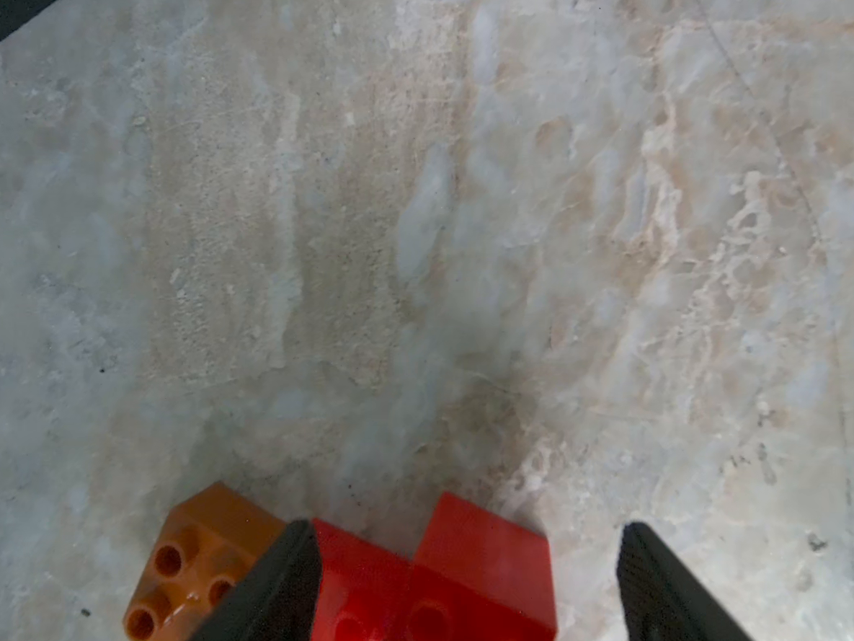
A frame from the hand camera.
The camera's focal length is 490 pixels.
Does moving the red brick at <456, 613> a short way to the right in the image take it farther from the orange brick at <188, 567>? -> yes
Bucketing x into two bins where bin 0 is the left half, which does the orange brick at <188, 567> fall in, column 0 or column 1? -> column 0
